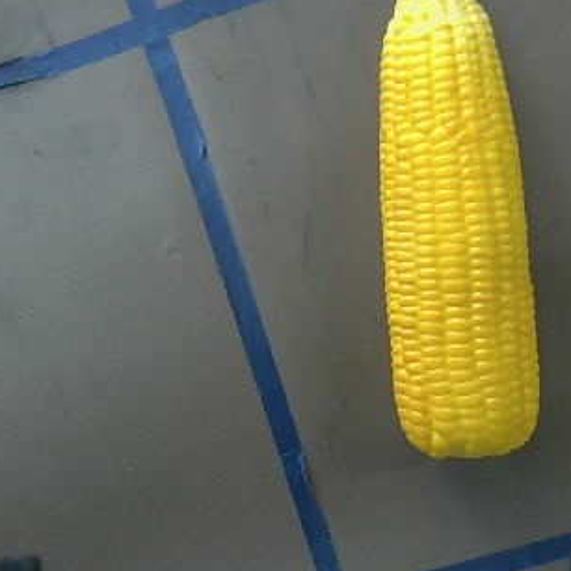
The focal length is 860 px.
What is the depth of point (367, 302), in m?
0.332
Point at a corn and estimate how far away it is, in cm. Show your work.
Position in the image: (452, 192)
Endpoints: (383, 196), (522, 186)
Span in the image = sqrt((522 - 383)**2 + (196 - 186)**2) = 139 px
Physical span ~ 4.6 cm
Distance from the camera = focal length * physical span / span in the image = 860 * 4.6 / 139 = 28.5 cm
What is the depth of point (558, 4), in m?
0.314
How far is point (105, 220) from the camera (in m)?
0.336
